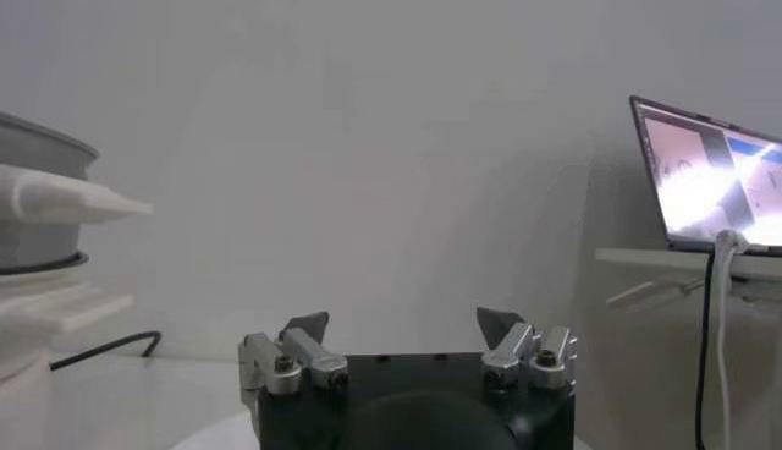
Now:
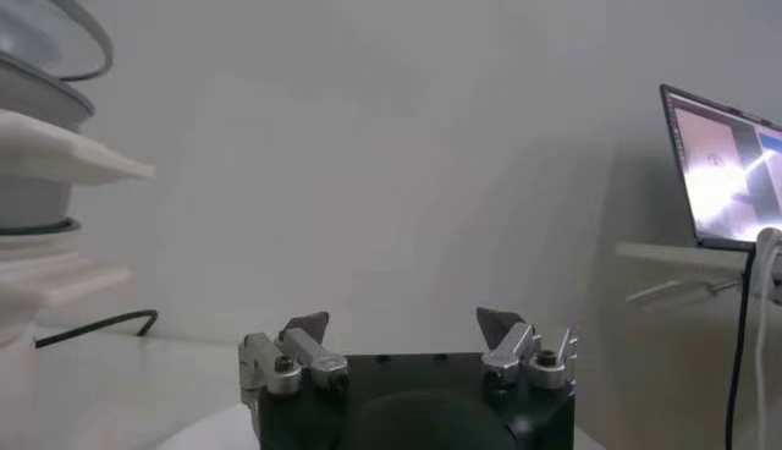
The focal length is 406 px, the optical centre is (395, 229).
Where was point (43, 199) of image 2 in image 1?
[56, 239]
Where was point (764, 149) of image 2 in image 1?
[733, 153]
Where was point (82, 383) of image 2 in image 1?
[91, 402]
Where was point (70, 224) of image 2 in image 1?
[79, 257]
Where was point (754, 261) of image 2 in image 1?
[714, 261]
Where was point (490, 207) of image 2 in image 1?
[474, 219]
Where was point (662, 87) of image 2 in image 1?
[632, 98]
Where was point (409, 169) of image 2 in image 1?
[395, 187]
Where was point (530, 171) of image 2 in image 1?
[511, 183]
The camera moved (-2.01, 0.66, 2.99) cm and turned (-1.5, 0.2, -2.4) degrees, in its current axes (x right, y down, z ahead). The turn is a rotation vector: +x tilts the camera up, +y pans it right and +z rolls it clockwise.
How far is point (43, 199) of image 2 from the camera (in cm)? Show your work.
In image 1: (56, 239)
Lens distortion: small
With the camera's turn undone = (56, 239) rotated by (1.5, -0.2, 2.4) degrees = (54, 214)
Parallax in y = 214 - 199 = 15 px
Pixels from centre = 214 - 229 = -15 px
Depth = (focal length * move down - pixels from centre * move ahead) / parallax = (406 * 0.66 - (-15) * 2.99) / 15 = (267.96 - (-44.85)) / 15 = 312.81 / 15 = 20.9 cm
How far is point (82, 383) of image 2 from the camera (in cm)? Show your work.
In image 1: (91, 402)
Lens distortion: small
With the camera's turn undone = (91, 402) rotated by (1.5, -0.2, 2.4) degrees = (85, 377)
Parallax in y = 377 - 383 = -6 px, too small to triangulate
Estimated depth ~ 35.6 cm
